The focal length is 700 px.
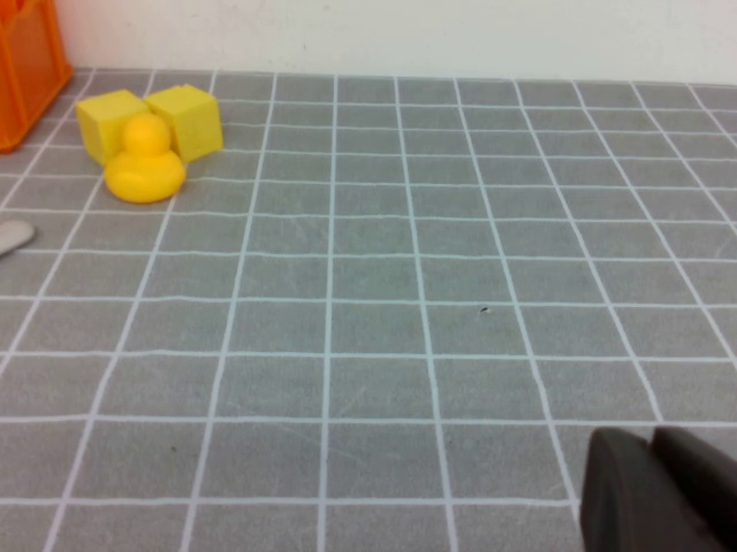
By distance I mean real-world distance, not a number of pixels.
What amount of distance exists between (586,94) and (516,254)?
0.23 m

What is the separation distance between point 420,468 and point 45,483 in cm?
14.9

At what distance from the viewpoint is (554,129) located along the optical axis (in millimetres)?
524

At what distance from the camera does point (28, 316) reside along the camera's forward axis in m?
0.34

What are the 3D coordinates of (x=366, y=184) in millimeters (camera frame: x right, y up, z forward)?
(0, 69, 452)

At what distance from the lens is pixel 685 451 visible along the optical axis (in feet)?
0.34

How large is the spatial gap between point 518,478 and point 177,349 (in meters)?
0.17

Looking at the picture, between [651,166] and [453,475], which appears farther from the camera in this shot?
[651,166]

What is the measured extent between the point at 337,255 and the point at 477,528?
176 mm

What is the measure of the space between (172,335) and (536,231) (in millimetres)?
222

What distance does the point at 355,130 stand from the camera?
0.51 m

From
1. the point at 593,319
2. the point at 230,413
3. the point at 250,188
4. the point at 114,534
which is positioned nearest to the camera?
the point at 114,534

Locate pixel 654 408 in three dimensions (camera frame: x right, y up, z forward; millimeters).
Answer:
(132, -54, 322)

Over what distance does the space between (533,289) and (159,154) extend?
0.23 metres

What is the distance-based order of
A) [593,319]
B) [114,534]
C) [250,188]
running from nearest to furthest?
[114,534], [593,319], [250,188]

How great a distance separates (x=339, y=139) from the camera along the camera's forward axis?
1.620 feet

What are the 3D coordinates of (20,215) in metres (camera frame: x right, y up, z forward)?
(-0.200, 0.044, 0.407)

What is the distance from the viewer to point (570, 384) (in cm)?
33.0

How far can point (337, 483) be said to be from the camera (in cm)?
28.3

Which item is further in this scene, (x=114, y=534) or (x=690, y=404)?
(x=690, y=404)

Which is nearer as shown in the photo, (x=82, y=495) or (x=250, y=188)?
(x=82, y=495)

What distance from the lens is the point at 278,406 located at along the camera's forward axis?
12.23 inches

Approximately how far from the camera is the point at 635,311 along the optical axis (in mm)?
373
